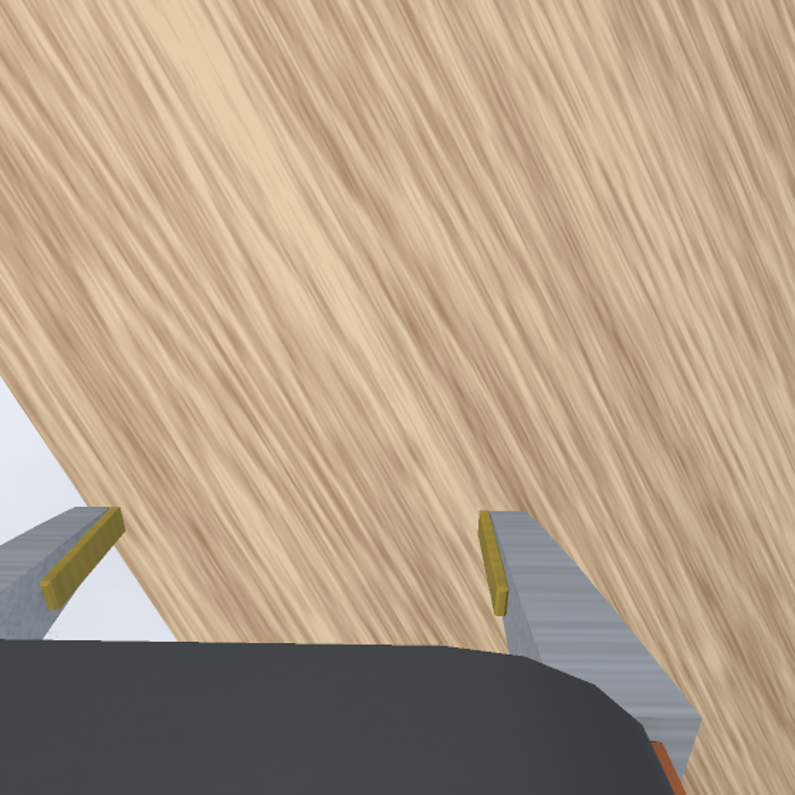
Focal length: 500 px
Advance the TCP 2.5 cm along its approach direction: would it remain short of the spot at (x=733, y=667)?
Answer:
No.
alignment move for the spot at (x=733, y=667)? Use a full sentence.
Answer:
You point straight at the spot at (x=733, y=667) after moving 10.2 cm right and 5.1 cm down.
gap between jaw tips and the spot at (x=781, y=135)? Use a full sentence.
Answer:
From the fingertips, the distance to the spot at (x=781, y=135) comes to 13.5 cm.
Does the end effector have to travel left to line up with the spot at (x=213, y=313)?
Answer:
Yes.
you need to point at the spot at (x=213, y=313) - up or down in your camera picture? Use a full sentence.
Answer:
For the jaws to point directly at the spot at (x=213, y=313), the camera frame direction is up.
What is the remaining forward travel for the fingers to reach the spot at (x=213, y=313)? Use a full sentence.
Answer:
Looking down the gripper's axis, the fingertips are behind the spot at (x=213, y=313) by 2.2 cm.
